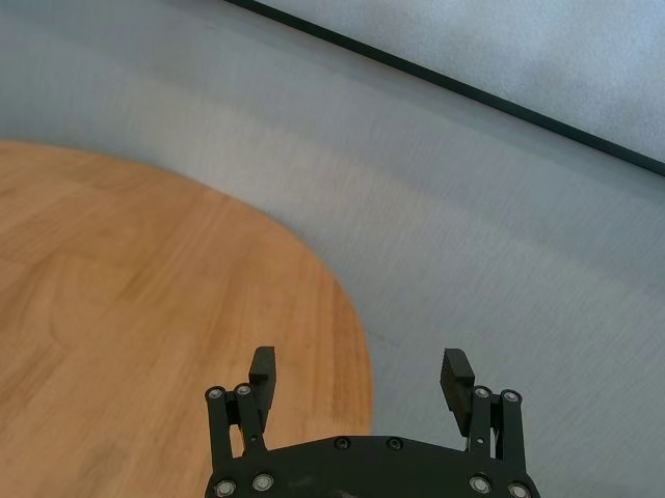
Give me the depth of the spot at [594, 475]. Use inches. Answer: Around 24.5 inches.
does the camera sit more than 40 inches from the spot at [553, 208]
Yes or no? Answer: no
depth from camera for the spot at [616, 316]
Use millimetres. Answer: 518 millimetres or so.
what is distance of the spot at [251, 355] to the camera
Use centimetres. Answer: It's roughly 34.7 centimetres from the lens.
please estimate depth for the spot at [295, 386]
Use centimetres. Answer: Approximately 33.3 centimetres.
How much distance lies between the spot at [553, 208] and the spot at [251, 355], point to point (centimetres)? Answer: Estimated: 38.6 centimetres.
